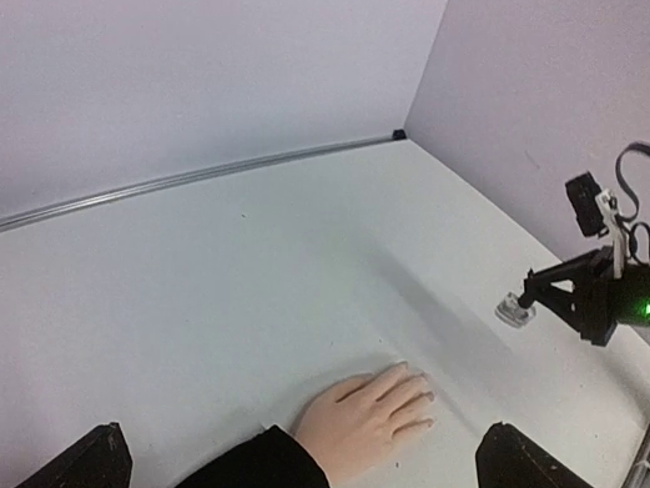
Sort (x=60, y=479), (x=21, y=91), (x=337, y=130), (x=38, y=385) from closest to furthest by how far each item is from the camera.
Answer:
(x=60, y=479) → (x=38, y=385) → (x=21, y=91) → (x=337, y=130)

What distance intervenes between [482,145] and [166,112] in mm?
598

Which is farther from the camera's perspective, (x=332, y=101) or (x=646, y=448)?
(x=332, y=101)

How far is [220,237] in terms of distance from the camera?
0.544 meters

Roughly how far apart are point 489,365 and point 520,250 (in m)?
0.283

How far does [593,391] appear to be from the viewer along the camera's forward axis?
483 millimetres

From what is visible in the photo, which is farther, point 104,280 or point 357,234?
point 357,234

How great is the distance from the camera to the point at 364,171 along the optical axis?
755 mm

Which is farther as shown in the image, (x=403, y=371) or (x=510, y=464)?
(x=403, y=371)

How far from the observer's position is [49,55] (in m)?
0.403

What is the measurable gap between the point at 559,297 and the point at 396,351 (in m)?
0.192

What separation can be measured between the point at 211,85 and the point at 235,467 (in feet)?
1.670

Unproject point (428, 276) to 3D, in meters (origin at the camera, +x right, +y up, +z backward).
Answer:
(0.145, -0.045, -0.582)

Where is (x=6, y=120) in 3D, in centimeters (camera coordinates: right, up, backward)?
(-39.7, 15.4, -41.3)

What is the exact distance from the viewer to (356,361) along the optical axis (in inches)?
17.78

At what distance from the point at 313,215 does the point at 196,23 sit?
1.061 feet

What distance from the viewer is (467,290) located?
58.0cm

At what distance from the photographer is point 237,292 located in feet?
1.586

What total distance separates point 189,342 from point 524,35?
29.36 inches

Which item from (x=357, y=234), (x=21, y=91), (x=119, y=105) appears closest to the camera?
(x=21, y=91)

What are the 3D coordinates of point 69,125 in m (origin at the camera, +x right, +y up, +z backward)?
(-0.339, 0.157, -0.479)

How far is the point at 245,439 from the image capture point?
1.165 feet

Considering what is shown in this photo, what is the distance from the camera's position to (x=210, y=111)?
614 mm
